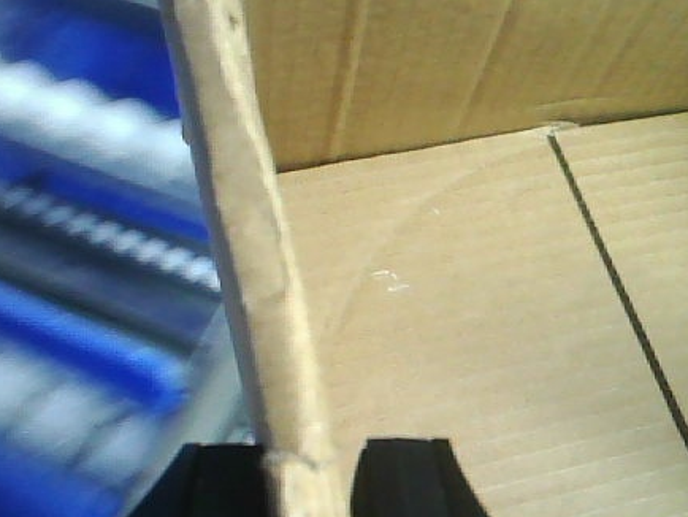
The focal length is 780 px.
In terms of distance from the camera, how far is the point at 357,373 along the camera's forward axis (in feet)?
0.954

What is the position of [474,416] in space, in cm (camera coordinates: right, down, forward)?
(4.8, 5.8, 29.2)

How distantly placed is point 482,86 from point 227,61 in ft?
0.741

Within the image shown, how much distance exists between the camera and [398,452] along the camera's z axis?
10.0 centimetres

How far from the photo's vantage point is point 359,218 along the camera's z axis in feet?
1.054

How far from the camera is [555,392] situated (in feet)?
0.986

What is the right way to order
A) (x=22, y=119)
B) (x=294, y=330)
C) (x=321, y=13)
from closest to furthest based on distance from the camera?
(x=294, y=330)
(x=321, y=13)
(x=22, y=119)

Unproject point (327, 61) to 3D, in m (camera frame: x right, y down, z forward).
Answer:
(-0.006, -0.069, 0.275)

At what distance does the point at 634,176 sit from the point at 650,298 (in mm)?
58

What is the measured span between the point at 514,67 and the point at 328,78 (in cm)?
7.7

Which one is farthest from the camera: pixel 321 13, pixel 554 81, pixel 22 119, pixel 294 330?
pixel 22 119

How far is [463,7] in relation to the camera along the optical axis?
0.272 metres

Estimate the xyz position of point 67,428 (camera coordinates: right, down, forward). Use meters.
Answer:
(-0.126, 0.078, 0.350)

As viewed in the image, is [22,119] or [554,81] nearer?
[554,81]

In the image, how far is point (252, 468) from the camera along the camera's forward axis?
97 mm

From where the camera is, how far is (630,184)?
0.347m

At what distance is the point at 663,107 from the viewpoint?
364 millimetres

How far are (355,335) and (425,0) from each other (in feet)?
0.401

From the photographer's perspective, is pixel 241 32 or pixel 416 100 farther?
pixel 416 100

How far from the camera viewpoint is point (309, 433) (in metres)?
0.092

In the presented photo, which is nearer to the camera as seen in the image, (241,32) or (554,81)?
(241,32)

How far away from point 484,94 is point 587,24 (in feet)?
0.150

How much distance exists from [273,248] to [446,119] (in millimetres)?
242
